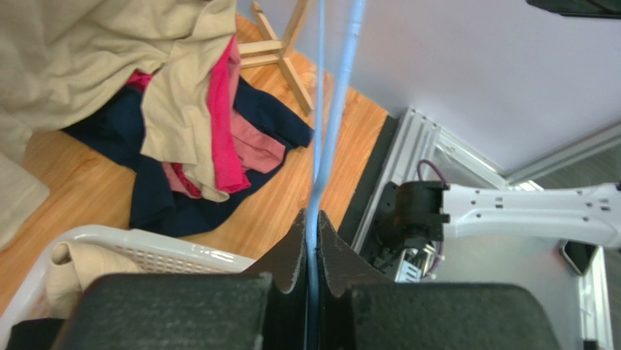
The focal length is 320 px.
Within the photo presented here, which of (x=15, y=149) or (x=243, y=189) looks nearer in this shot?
(x=15, y=149)

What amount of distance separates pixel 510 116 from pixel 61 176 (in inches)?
30.38

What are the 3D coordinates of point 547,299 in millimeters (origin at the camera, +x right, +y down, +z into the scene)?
(468, 246, 630)

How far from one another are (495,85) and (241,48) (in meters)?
0.476

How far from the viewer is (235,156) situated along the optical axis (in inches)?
18.19

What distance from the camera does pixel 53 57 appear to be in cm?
33.1

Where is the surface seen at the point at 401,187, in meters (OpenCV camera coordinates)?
(0.127, 0.013, 0.462)

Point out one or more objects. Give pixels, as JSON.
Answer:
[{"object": "thin blue hanger", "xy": [336, 109]}]

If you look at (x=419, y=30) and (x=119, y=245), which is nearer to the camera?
(x=119, y=245)

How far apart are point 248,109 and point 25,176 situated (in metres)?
0.330

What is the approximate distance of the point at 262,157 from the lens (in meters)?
0.517

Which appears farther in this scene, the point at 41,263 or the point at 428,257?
the point at 428,257

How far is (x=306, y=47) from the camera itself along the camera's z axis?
2.146 ft

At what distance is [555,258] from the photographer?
0.686 metres

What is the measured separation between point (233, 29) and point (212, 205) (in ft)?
0.890

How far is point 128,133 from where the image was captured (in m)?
0.419

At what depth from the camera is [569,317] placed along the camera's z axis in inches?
24.85

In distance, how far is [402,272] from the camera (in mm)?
534
